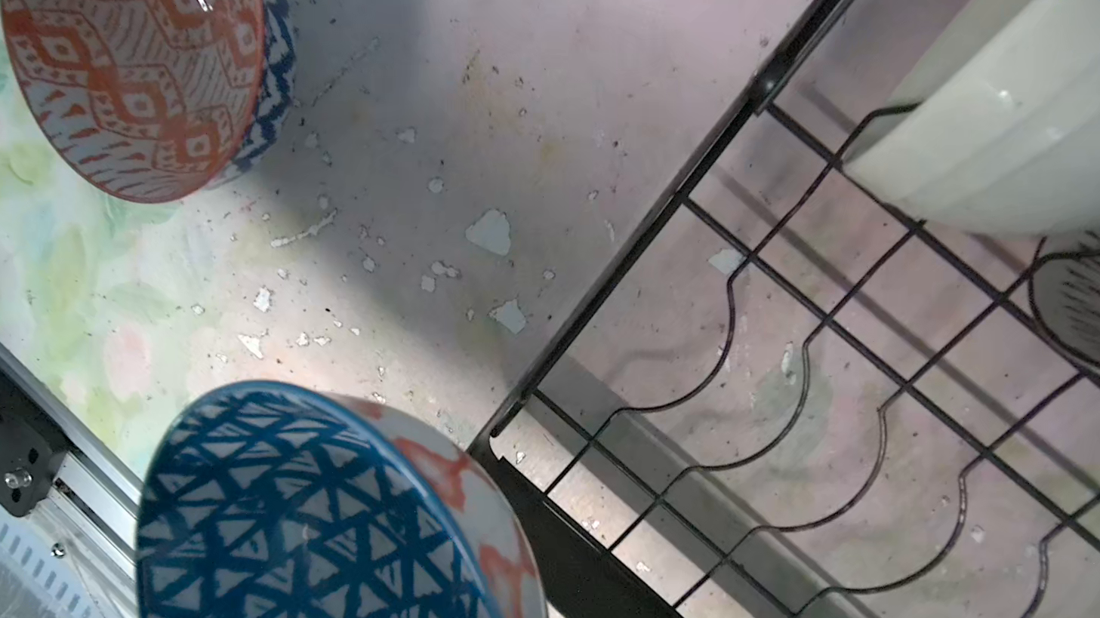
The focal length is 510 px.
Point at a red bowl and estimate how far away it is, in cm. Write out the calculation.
Position in the image: (134, 50)
Opposite edges: (9, 55), (294, 55)
Apparent size = 294 - 9 = 285 px
Physical size ≈ 11.0 cm
Depth = focal length · physical size / apparent size = 510 · 11.0 / 285 = 19.7 cm
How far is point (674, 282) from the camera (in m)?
0.214
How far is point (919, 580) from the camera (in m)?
0.213
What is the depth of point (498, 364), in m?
0.242
